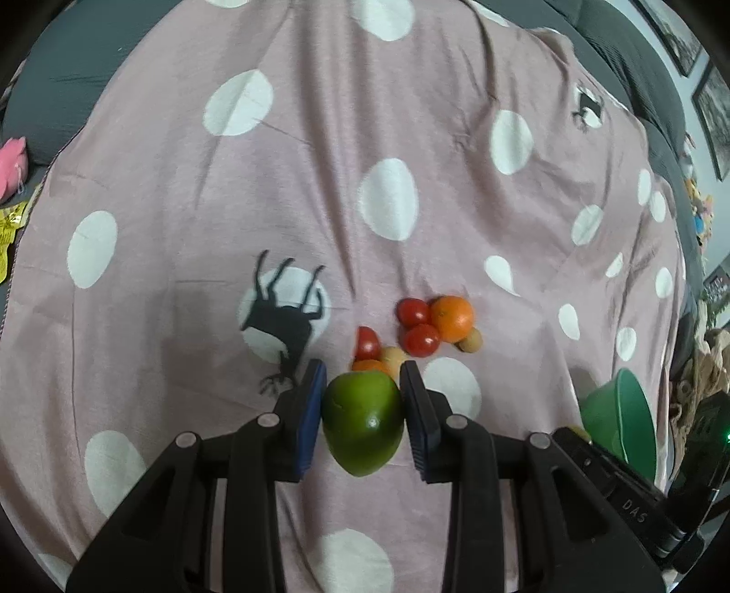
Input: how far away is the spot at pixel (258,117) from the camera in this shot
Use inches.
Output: Looks like 7.4 inches.
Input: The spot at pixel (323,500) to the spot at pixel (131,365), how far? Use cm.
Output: Looks like 16.2 centimetres.
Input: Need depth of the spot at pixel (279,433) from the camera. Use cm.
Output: Its depth is about 7.3 centimetres.
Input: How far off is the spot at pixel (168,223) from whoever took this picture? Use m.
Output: Estimated at 0.177 metres.
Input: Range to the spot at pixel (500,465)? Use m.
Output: 0.064 metres.
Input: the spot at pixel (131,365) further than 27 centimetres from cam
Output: no
